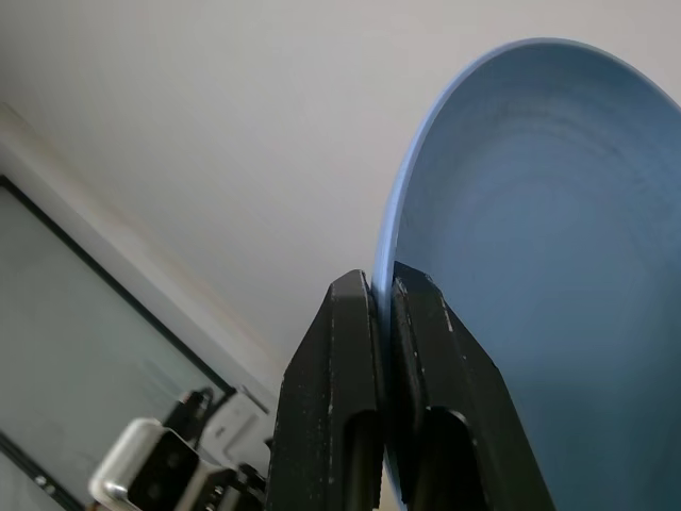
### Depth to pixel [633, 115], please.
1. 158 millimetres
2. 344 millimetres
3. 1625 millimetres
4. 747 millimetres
1.

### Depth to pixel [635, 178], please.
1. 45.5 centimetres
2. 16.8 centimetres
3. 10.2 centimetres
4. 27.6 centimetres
2.

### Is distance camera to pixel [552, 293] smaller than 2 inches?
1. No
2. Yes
1.

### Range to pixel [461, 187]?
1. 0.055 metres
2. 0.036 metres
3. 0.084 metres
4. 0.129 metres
4.

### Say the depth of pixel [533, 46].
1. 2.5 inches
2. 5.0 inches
2.

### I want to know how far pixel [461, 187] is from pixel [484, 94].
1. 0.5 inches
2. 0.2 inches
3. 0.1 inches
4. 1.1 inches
4.

